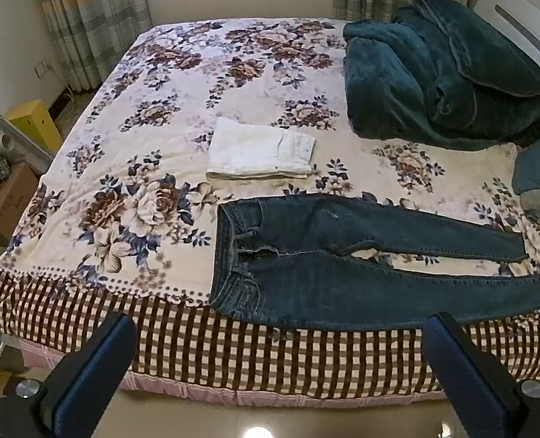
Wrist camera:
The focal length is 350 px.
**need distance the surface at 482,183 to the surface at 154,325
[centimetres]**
approx 104.4 centimetres

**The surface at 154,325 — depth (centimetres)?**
About 72.3 centimetres.

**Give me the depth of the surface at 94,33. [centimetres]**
Roughly 179.9 centimetres.

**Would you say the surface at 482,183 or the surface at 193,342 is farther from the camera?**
It's the surface at 482,183.

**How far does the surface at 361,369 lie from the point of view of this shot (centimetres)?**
Depth: 67.0 centimetres.

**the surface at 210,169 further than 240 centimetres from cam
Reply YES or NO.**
NO

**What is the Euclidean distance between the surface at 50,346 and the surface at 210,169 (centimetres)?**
They're about 66.4 centimetres apart.

